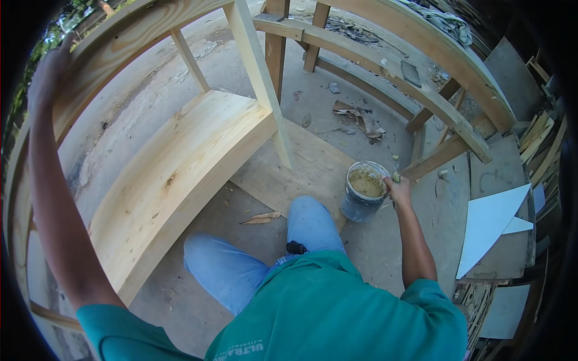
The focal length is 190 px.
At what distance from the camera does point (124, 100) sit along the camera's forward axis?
96.4 centimetres

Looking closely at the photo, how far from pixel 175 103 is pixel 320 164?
101.9 cm

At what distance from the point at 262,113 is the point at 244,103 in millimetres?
102

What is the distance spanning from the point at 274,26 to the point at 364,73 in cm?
107.5

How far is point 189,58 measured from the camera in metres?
0.516

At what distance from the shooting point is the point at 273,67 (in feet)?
2.266

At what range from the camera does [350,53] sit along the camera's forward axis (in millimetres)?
424

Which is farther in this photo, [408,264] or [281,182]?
[281,182]

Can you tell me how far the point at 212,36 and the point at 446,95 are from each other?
1.975 m

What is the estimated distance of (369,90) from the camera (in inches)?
45.58

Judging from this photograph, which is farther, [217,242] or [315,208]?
[315,208]

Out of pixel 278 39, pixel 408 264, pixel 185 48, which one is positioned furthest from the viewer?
pixel 278 39

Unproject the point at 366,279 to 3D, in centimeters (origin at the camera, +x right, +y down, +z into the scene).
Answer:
(36.9, 46.0, 75.3)

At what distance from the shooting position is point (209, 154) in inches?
17.02

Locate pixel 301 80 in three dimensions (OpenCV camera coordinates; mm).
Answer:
(88, -683, 1117)

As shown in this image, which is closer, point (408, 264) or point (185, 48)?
point (408, 264)

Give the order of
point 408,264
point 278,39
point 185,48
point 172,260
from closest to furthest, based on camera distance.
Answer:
point 408,264, point 185,48, point 278,39, point 172,260

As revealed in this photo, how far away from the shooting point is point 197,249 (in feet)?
1.632

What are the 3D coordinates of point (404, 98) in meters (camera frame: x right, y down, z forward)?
(0.959, -0.702, 1.225)

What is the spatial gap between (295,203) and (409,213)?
42.3 cm

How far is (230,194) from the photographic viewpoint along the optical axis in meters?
0.834

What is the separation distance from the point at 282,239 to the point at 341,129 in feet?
2.219

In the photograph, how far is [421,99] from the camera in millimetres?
410
